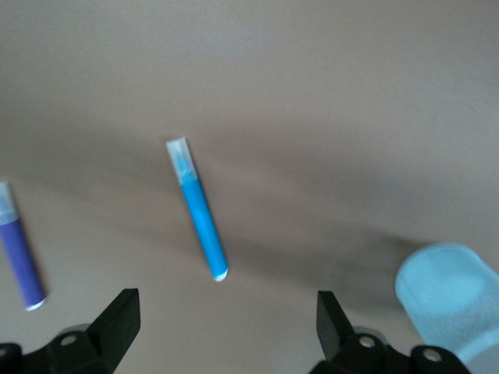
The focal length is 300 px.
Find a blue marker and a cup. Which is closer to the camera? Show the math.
Blue marker: at (199, 211), depth ~ 25.7 cm
Cup: at (448, 299), depth ~ 28.8 cm
Comparison: 25.7 < 28.8
Answer: blue marker
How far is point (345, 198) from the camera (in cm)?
25.8
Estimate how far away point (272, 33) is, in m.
0.215
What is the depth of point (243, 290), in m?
0.296
